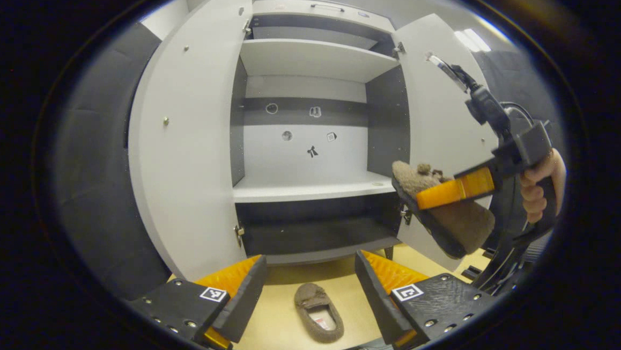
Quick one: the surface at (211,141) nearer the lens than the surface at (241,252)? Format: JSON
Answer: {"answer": true}
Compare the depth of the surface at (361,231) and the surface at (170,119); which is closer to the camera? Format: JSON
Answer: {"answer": "surface at (170,119)"}
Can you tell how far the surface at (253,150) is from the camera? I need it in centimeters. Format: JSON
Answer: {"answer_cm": 55.2}
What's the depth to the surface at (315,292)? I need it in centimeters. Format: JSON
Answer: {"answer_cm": 36.4}
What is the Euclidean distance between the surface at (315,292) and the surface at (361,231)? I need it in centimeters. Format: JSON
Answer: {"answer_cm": 29.1}
